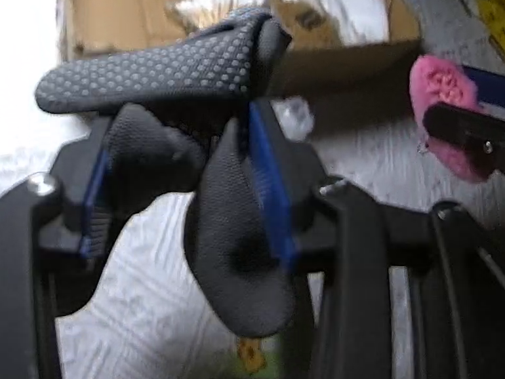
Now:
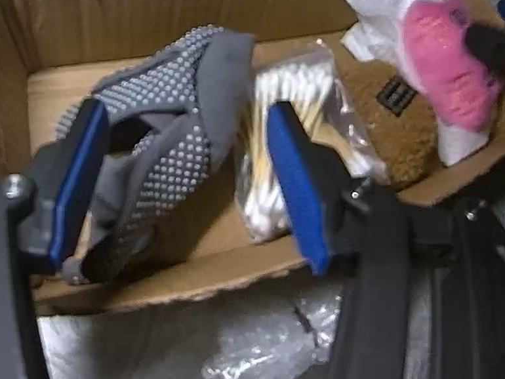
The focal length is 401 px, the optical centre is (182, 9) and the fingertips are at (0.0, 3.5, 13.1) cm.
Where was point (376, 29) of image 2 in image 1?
out of view
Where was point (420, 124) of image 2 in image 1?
[324, 35]
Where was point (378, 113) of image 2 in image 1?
[295, 26]
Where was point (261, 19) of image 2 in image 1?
out of view
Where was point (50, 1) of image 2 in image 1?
out of view
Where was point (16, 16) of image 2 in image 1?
out of view
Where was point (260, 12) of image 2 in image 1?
out of view
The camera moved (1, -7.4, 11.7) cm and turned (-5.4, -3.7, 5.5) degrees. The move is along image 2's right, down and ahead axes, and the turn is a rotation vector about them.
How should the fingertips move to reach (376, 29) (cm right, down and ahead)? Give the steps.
In image 1: out of view, so can't triangulate
Estimated depth ~ 20.7 cm
Right of the camera ~ 11.0 cm
Down from the camera ~ 1.1 cm
Offset = (right, down, depth) - fingertips = (11.0, 1.1, 20.7) - (0.0, 3.5, 13.1) = (11.0, -2.4, 7.6) cm
If I closed now, would that point be between the fingertips? no
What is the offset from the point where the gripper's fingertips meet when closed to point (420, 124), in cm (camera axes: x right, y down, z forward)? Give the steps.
In image 1: (324, 35)
Lens distortion: too large to triangulate
Estimated depth ~ 16.3 cm
Right of the camera ~ 11.5 cm
Down from the camera ~ 5.6 cm
Offset = (right, down, depth) - fingertips = (11.5, 5.6, 16.3) - (0.0, 3.5, 13.1) = (11.5, 2.1, 3.2) cm
If I closed now, would that point be between the fingertips? no
